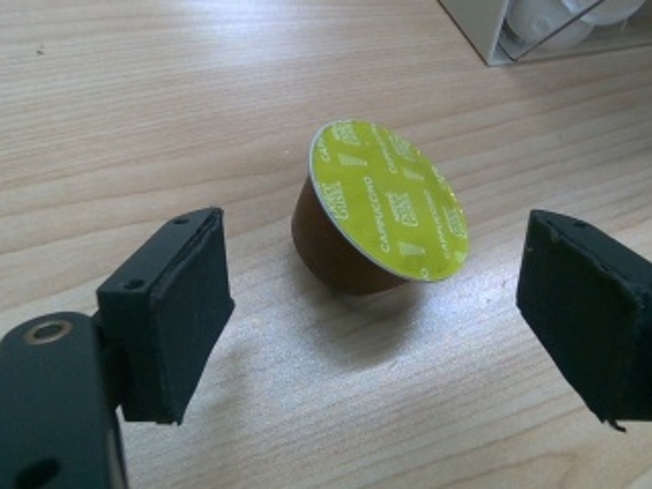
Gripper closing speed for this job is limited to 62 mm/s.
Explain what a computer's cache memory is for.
Cache memory keeps frequently used data close to the processor so it can be accessed faster.
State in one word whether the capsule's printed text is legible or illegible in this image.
Legible
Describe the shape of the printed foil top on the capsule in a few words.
Round and flat
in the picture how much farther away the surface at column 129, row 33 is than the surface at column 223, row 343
about 64 mm
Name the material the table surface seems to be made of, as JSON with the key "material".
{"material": "wood"}
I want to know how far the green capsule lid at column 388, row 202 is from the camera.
about 117 mm
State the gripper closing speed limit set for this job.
The gripper closing speed is limited to 62 mm/s.
